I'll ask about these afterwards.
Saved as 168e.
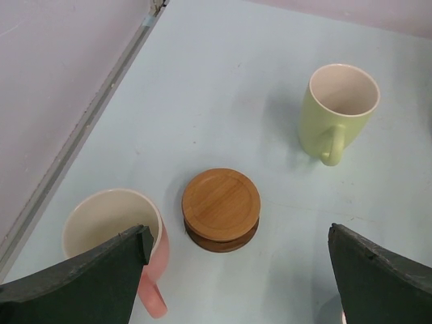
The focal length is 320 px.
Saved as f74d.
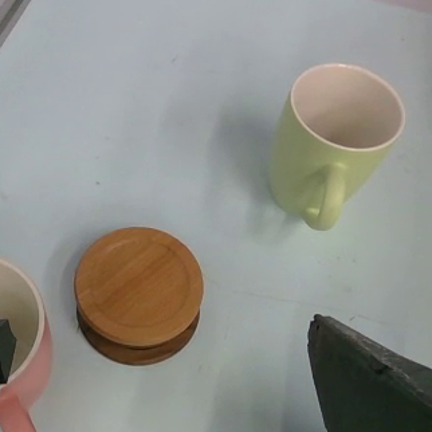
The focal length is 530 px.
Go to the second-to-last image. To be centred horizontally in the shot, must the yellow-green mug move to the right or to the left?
Left.

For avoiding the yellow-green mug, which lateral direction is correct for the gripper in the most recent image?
Left.

